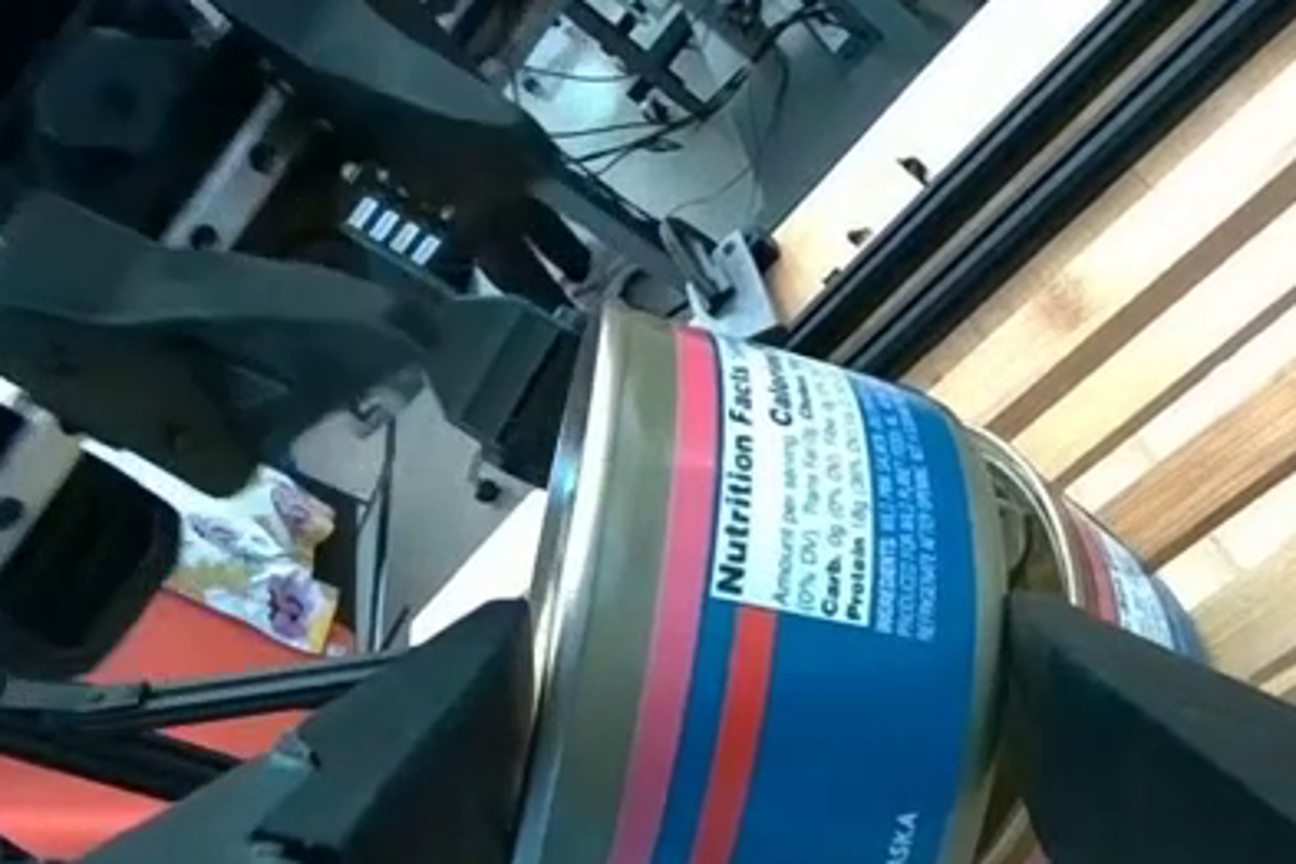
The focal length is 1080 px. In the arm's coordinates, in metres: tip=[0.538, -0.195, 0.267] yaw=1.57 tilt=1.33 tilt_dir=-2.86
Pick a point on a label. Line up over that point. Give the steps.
Label: pixel (783, 674)
Spot straight below the gripper: (758, 664)
Offset right in the image ≈ 0.007 m
Offset up in the image ≈ -0.008 m
Image right, in the arm's axes = (cos(yaw), sin(yaw)) = (cos(1.57), sin(1.57)) = (0.001, 1.000)
Image up, in the arm's axes = (-sin(yaw), cos(yaw)) = (-1.000, 0.001)
Move = offset right × image right + offset up × image up = 0.007 × (0.001, 1.000) + (-0.008) × (-1.000, 0.001) = (0.008, 0.007) m
New position = tip + move = (0.538, -0.195) + (0.008, 0.007) = (0.546, -0.188) m
Distance to move = √(0.008² + 0.007²) = 0.011 m
Lined up before moving (within 0.02 m)? 0.011 < 0.02, so yes
